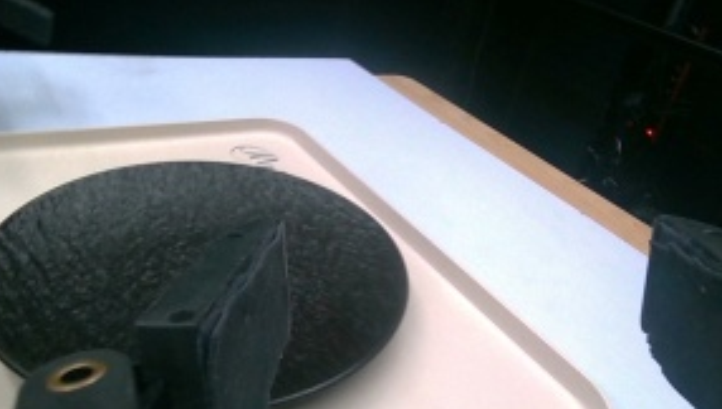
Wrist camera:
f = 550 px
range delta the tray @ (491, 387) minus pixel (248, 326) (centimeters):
20
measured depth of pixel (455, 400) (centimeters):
27
